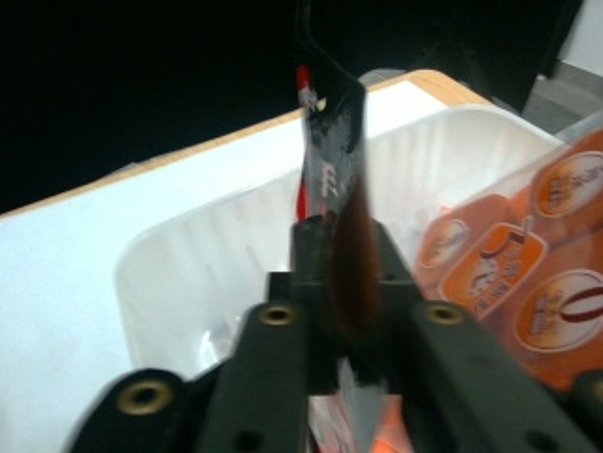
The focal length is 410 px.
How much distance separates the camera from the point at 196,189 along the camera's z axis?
0.363 meters

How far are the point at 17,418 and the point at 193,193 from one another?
7.90 inches

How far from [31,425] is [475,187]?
31.5cm

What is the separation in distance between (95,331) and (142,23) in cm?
79.2

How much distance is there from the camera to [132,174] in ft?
1.267

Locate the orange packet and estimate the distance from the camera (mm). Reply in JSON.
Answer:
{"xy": [562, 284], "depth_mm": 150}

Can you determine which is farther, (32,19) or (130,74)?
(130,74)

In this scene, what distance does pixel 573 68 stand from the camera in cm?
152.7

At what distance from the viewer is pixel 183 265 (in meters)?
0.218

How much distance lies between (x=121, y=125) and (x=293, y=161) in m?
0.700

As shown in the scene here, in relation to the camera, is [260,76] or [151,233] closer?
[151,233]

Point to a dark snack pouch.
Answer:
[334, 153]

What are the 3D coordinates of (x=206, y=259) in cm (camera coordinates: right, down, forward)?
(-5.2, 1.8, 22.3)

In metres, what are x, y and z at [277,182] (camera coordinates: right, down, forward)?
(-0.013, -0.024, 0.220)

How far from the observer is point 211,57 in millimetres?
999

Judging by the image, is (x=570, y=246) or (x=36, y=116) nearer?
(x=570, y=246)

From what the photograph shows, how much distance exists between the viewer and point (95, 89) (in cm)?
85.3

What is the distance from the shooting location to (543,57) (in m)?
1.152

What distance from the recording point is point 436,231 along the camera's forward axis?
0.862 ft
